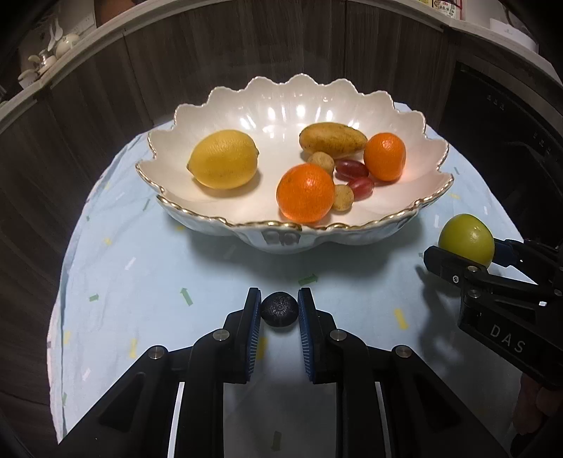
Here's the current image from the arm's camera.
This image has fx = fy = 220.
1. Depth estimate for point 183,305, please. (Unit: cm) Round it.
The distance from the camera to point 183,305 is 14 cm.
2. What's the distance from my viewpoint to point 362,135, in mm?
In camera coordinates, point 362,135 has a depth of 202 mm.
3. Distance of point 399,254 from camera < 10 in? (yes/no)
Yes
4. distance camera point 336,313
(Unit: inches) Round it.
Point 336,313 appears at a camera distance of 5 in.
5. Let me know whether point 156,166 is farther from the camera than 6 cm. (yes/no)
Yes
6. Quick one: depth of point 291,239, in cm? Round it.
The camera is separated from point 291,239 by 10 cm.
